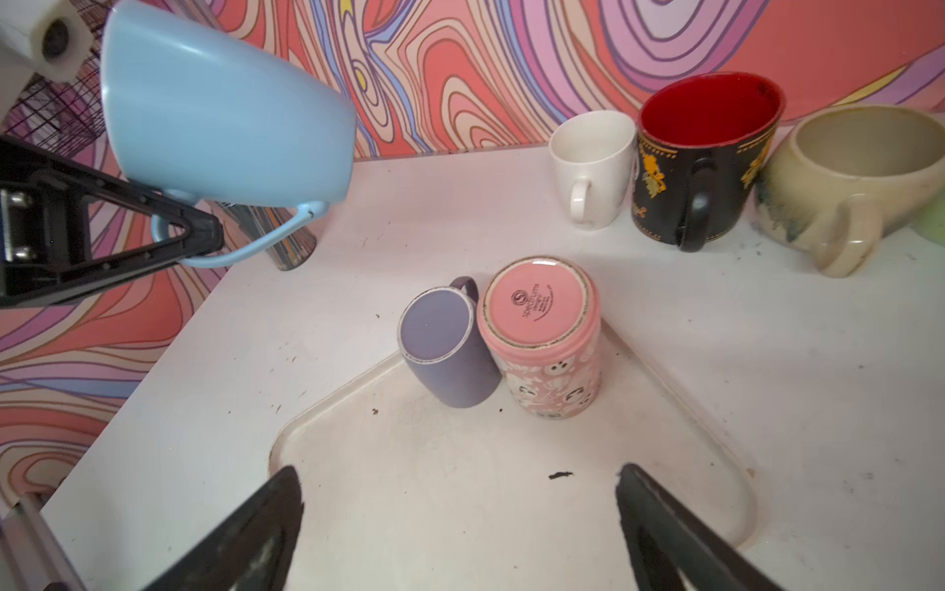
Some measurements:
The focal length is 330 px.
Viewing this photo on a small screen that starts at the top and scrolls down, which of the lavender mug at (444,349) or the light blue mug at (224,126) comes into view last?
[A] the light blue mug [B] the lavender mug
[B]
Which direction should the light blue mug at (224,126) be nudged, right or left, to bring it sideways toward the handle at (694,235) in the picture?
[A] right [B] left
[A]
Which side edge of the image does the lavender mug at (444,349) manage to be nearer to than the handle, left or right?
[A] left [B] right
[A]
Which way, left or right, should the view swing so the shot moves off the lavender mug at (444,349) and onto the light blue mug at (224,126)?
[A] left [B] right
[A]
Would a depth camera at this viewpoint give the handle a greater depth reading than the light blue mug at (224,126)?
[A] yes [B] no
[A]
